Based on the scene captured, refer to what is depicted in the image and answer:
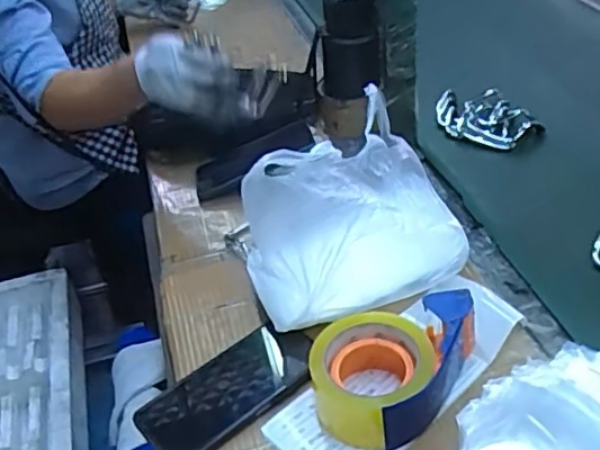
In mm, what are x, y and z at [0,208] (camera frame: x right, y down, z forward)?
(-557, -31, 1298)

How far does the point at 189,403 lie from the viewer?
1.959 feet

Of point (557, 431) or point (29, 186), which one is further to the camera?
point (29, 186)

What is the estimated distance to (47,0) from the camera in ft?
3.156

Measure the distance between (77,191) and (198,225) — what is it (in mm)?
469

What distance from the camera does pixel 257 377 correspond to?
60.1 cm

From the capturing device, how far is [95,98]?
0.908 m

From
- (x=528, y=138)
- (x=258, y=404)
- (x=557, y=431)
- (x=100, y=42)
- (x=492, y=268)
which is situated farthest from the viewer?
(x=100, y=42)

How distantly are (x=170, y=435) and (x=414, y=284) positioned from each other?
266mm

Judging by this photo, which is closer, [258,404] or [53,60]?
[258,404]

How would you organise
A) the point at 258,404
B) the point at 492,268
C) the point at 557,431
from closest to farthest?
the point at 557,431, the point at 258,404, the point at 492,268

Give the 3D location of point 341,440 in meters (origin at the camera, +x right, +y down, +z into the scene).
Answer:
(0.035, 0.177, 0.552)

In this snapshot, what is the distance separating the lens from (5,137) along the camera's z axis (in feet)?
3.785

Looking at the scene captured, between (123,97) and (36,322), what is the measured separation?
1.190 ft

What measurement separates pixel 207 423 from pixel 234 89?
1.204ft

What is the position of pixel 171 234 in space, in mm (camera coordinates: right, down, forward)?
(-155, 12, 831)

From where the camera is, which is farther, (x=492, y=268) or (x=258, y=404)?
(x=492, y=268)

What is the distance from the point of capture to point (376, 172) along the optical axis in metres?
0.651

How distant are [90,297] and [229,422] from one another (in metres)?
1.304

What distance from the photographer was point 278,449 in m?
0.556

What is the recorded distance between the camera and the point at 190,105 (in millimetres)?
790

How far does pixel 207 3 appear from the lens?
4.643 ft

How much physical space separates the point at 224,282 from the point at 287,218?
15.1 cm
